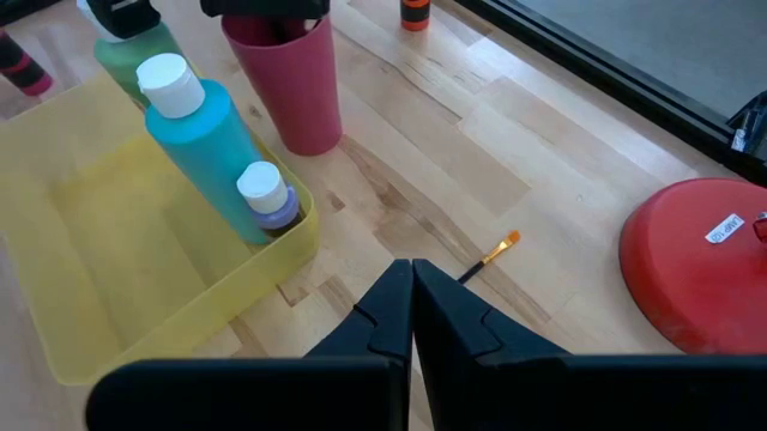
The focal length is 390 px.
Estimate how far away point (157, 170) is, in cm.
37.6
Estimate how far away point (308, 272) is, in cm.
31.4
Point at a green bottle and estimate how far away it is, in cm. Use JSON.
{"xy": [121, 53], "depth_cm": 24.3}
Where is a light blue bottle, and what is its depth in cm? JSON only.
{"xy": [195, 126], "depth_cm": 21.0}
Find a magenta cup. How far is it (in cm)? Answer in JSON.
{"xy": [289, 67], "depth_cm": 26.9}
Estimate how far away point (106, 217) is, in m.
0.354
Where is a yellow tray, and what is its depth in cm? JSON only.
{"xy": [139, 271], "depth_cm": 32.5}
